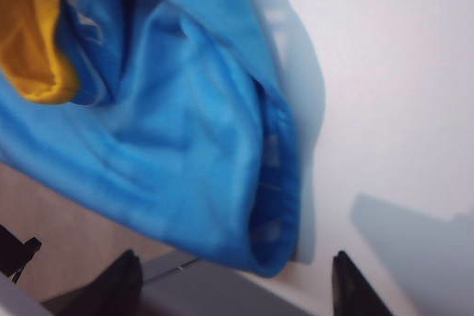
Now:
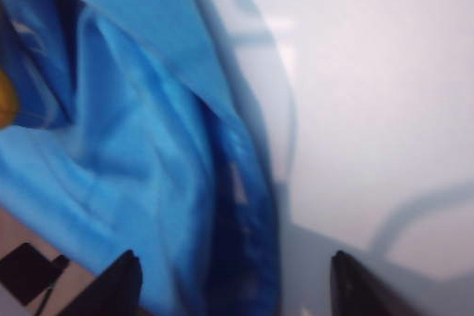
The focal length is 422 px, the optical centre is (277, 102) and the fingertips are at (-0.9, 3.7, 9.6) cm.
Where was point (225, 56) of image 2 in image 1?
[273, 51]
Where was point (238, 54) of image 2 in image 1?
[279, 49]
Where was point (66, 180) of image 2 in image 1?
[102, 152]
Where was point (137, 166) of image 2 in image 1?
[177, 138]
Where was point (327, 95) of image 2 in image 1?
[347, 87]
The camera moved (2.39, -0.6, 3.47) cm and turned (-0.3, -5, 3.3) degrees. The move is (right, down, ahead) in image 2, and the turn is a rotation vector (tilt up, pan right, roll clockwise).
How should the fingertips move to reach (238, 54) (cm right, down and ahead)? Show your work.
Same point in image 1: (279, 49)
Lens distortion: small
Without the rotation = (279, 49) rotated by (0.3, 5, -3.3) degrees = (313, 45)
Shift in x = 313 - 238 = 75 px
Pixels from centre = 313 - 277 = 36 px
Depth = (focal length * move right - pixels from centre * move ahead) / shift = (422 * 2.39 - 36 * 3.47) / 75 = (1008.58 - 124.92) / 75 = 883.66 / 75 = 11.8 cm
Right of the camera = (x - centre x) * depth / focal length = (238 - 277) * 11.8 / 422 = -1.1 cm
Down from the camera = (y - centre y) * depth / focal length = (54 - 102) * 11.8 / 422 = -1.3 cm
Offset = (right, down, depth) - fingertips = (-1.1, -1.3, 11.8) - (-0.9, 3.7, 9.6) = (-0.2, -5.0, 2.2) cm
Between the fingers? no
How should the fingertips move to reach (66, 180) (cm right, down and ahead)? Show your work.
Same point in image 1: (102, 152)
Lens distortion: small
Without the rotation = (102, 152) rotated by (0.3, 5, -3.3) degrees = (147, 157)
Shift in x = 147 - 66 = 81 px
Pixels from centre = 147 - 277 = -130 px
Depth = (focal length * move right - pixels from centre * move ahead) / shift = (422 * 2.39 - (-130) * 3.47) / 81 = (1008.58 - (-451.1)) / 81 = 1459.68 / 81 = 18.0 cm
Right of the camera = (x - centre x) * depth / focal length = (66 - 277) * 18.0 / 422 = -9.0 cm
Down from the camera = (y - centre y) * depth / focal length = (180 - 102) * 18.0 / 422 = 3.3 cm
Offset = (right, down, depth) - fingertips = (-9.0, 3.3, 18.0) - (-0.9, 3.7, 9.6) = (-8.1, -0.4, 8.4) cm
Between the fingers? no
